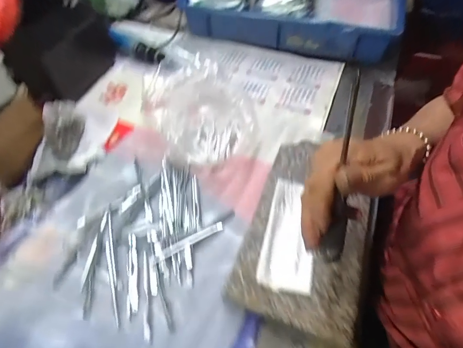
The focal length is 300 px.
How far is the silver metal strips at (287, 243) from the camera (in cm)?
35.5
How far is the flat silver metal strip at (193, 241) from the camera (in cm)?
38.6
